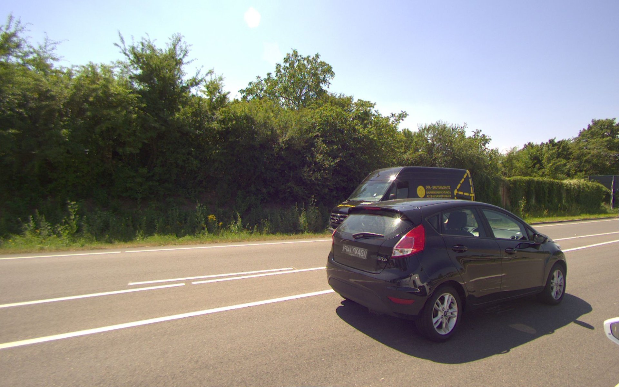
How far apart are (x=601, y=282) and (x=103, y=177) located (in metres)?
17.0

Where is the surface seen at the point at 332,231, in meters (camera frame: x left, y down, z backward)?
(-0.18, 0.30, -2.82)

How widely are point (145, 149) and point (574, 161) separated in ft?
170

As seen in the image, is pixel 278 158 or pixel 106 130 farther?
pixel 278 158

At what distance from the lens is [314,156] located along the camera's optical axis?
15.9 metres

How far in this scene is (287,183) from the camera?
16.2m

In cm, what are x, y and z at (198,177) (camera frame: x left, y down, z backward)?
(538, -85, -1503)

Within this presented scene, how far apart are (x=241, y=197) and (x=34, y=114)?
8.57 m

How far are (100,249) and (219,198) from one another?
7.22 m

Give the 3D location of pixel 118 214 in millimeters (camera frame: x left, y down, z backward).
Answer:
(7822, 727, -12867)

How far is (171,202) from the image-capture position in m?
14.1

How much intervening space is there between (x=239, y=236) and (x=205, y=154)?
5959mm

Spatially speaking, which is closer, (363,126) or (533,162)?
(363,126)

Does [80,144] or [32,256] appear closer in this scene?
[32,256]

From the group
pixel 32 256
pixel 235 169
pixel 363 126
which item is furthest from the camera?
pixel 363 126

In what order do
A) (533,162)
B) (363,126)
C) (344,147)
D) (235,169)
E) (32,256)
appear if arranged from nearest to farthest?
(32,256) → (235,169) → (363,126) → (344,147) → (533,162)

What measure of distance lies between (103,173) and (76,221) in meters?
3.80

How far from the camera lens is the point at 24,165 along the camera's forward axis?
471 inches

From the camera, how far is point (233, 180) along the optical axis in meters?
16.0

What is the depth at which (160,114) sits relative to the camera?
43.9ft

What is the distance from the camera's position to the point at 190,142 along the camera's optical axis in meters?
15.4

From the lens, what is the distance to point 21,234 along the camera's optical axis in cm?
1003

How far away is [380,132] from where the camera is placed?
59.4ft
